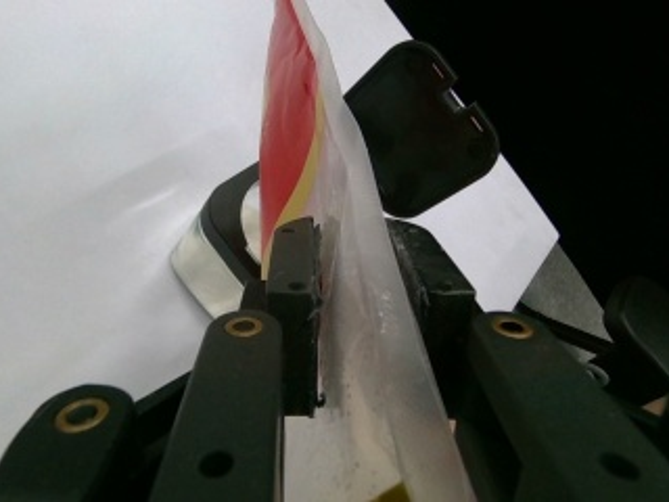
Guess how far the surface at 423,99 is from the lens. 21.1 cm
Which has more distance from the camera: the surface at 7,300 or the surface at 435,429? the surface at 7,300
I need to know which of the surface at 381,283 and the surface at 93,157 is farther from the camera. the surface at 93,157
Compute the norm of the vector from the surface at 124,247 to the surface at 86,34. 14.9 cm
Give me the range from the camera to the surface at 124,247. 25.8 cm
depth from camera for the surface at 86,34 28.5 cm
